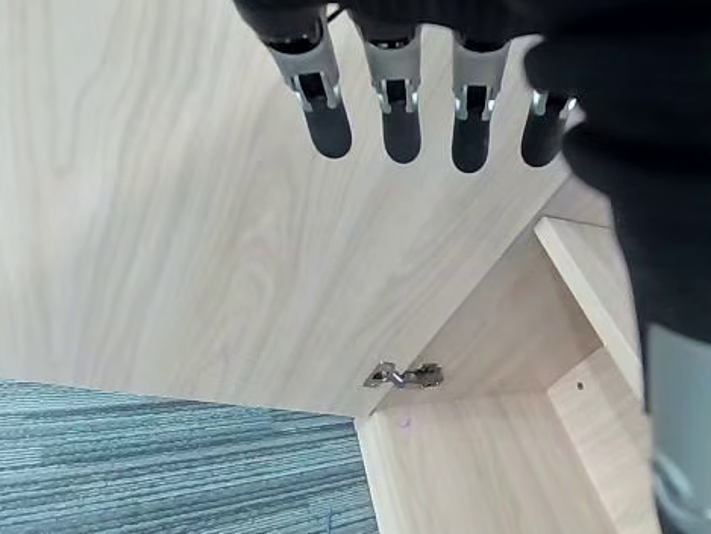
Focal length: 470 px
the point at [270, 15] depth:
9 centimeters
nearest to cam (the point at [81, 502]|the point at [416, 424]):
the point at [81, 502]
line length the point at [97, 84] to the point at [416, 424]:
45 centimeters
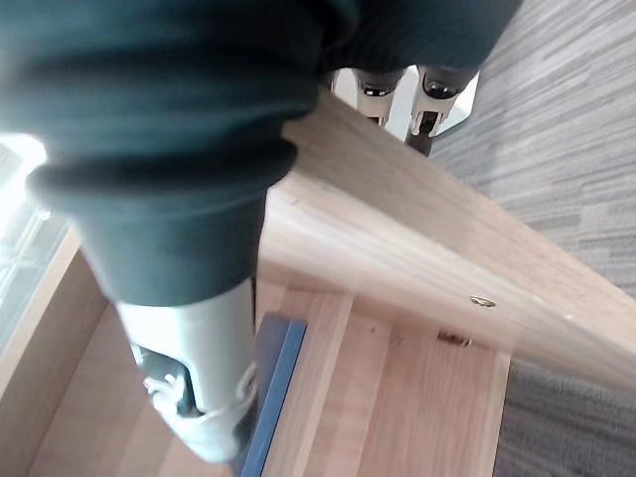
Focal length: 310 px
the point at [424, 127] depth:
14 centimeters
nearest to cam (the point at [452, 67]|the point at [386, 431]):
the point at [452, 67]
line length the point at [253, 72] to the point at [452, 67]:
6 centimeters
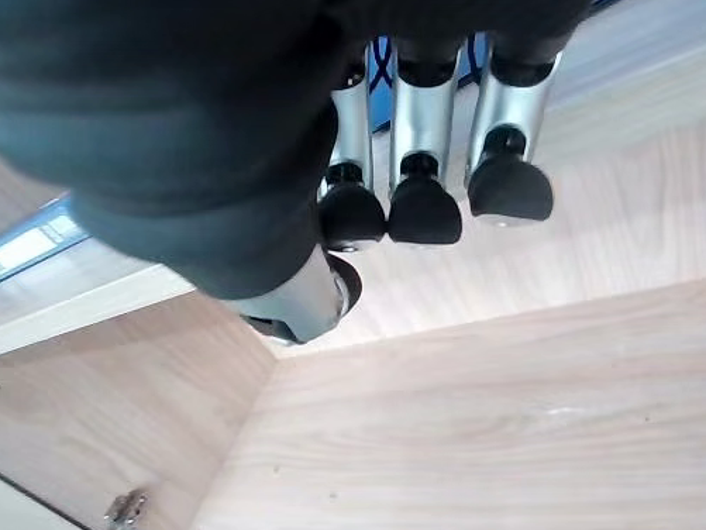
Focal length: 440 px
the point at [295, 245] depth:
8 centimeters
nearest to cam (the point at [441, 509]|the point at [540, 286]):
the point at [441, 509]
line length the point at [295, 245] to the point at [541, 382]:
37 centimeters
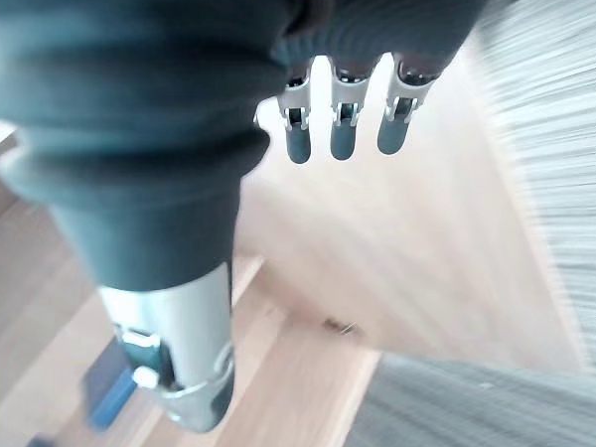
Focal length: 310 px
the point at [44, 319] depth:
51 centimeters
nearest to cam (the point at [100, 326]|the point at [114, 221]):
the point at [114, 221]
line length the point at [192, 202] to the point at [100, 326]:
64 centimeters
